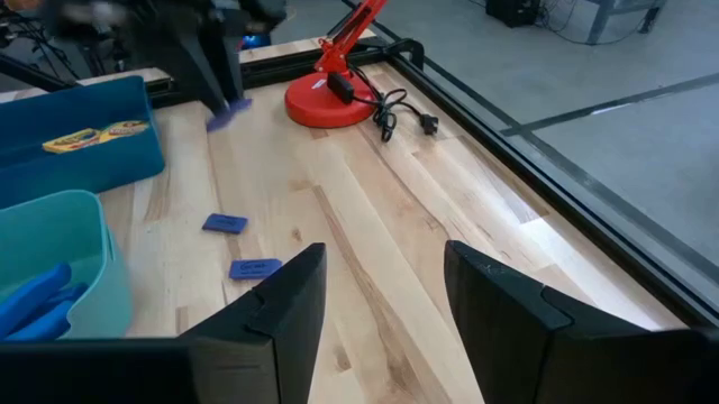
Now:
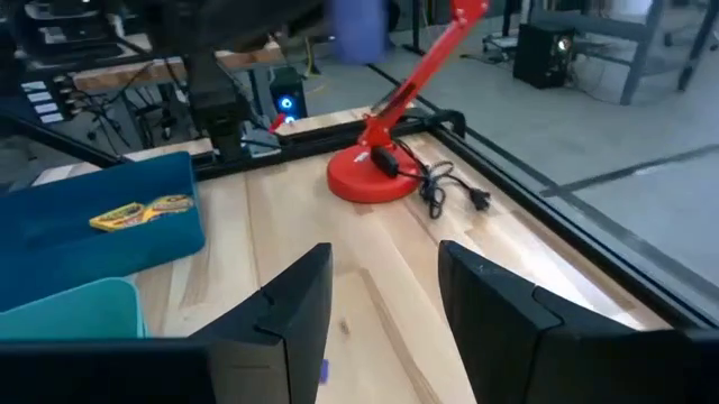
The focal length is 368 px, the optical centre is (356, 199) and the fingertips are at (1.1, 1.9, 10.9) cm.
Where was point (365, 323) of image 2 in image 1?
[316, 230]
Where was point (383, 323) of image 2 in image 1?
[332, 230]
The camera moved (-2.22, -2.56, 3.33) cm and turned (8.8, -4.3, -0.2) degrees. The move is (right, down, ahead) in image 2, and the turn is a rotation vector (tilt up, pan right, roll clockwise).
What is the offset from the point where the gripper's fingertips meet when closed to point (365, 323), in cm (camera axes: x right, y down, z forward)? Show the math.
Match in image 1: (316, 230)
Lens distortion: small
With the camera's turn undone = (316, 230) rotated by (-8.8, 4.3, 0.2) degrees = (343, 288)
Shift in y = 288 − 323 = -35 px
Pixels from centre = 288 − 199 = 89 px
Depth = (focal length × move down − pixels from centre × move ahead) / shift = (368 × (-2.56) − 89 × 3.33) / (-35) = (-942.08 − 296.37) / (-35) = -1238.45 / (-35) = 35.4 cm
Right of the camera = (x − centre x) × depth / focal length = (365 − 356) × 35.4 / 368 = 0.9 cm
Down from the camera = (y − centre y) × depth / focal length = (323 − 199) × 35.4 / 368 = 11.9 cm
From the fingertips = (right, down, depth) − fingertips = (0.9, 11.9, 35.4) − (1.1, 1.9, 10.9) = (-0.2, 10.0, 24.5) cm
Would the fingertips close on that exact spot? no
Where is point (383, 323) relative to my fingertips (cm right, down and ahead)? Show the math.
Match in image 1: (332, 230)
Lens distortion: small
With the camera's turn undone = (332, 230) rotated by (-8.8, 4.3, 0.2) degrees = (359, 288)
Shift in y = 288 − 323 = -35 px
Pixels from centre = 288 − 199 = 89 px
Depth = (focal length × move down − pixels from centre × move ahead) / shift = (368 × (-2.56) − 89 × 3.33) / (-35) = (-942.08 − 296.37) / (-35) = -1238.45 / (-35) = 35.4 cm
Right of the camera = (x − centre x) × depth / focal length = (383 − 356) × 35.4 / 368 = 2.6 cm
Down from the camera = (y − centre y) × depth / focal length = (323 − 199) × 35.4 / 368 = 11.9 cm
From the fingertips = (right, down, depth) − fingertips = (2.6, 11.9, 35.4) − (1.1, 1.9, 10.9) = (1.5, 10.0, 24.5) cm
Would the fingertips close on that exact spot? no
